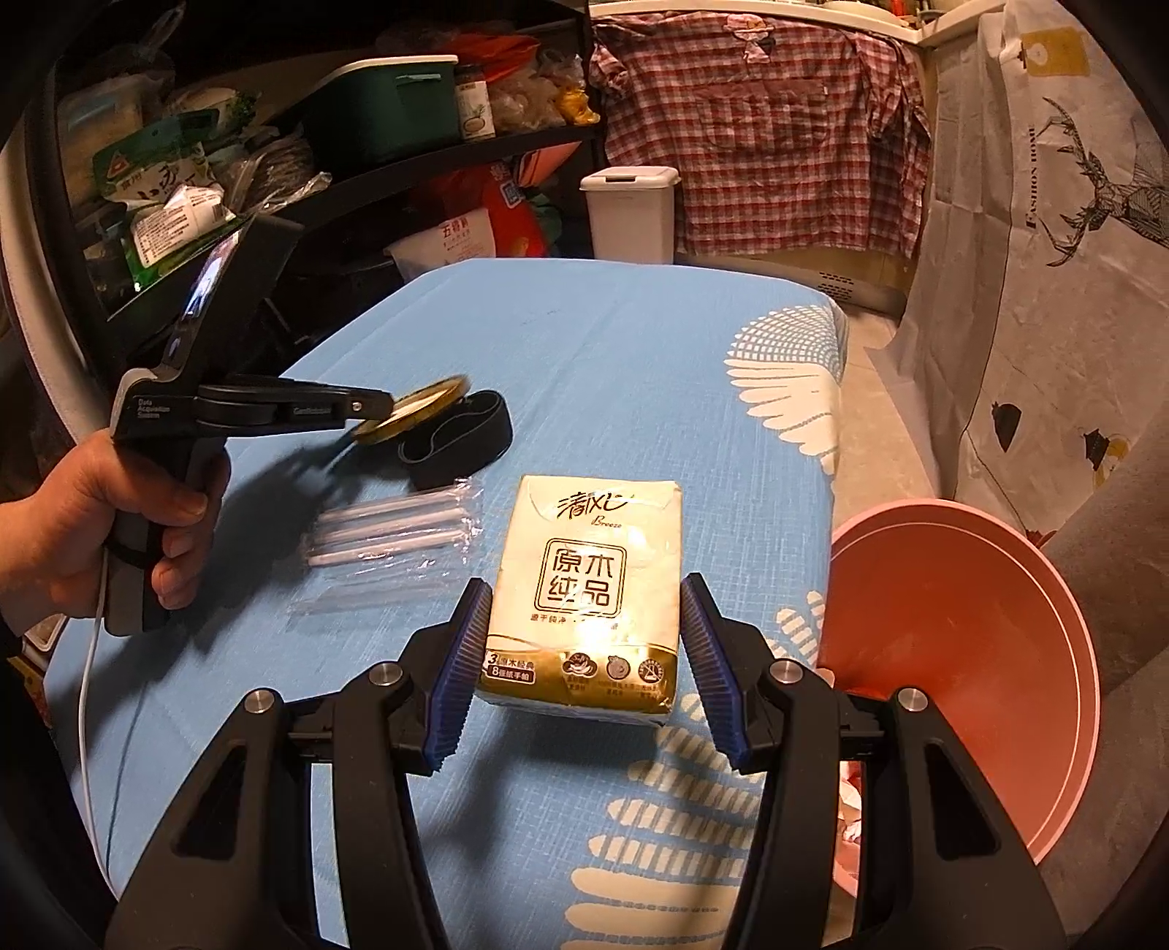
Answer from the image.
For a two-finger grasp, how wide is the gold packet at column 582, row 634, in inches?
I'd say 1.9 inches.
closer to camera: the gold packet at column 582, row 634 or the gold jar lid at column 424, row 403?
That's the gold packet.
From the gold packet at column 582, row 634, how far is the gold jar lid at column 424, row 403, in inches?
I get 6.6 inches.
